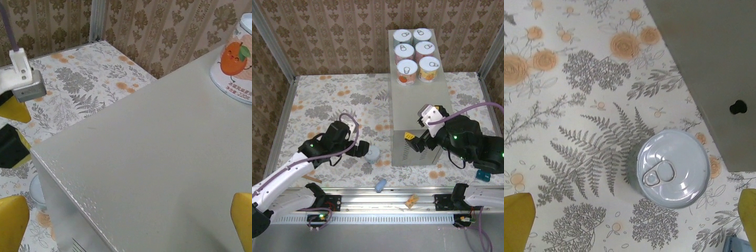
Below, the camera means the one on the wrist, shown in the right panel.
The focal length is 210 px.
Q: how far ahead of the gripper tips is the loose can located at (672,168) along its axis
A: 8.7 centimeters
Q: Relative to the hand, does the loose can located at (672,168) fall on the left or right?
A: Right
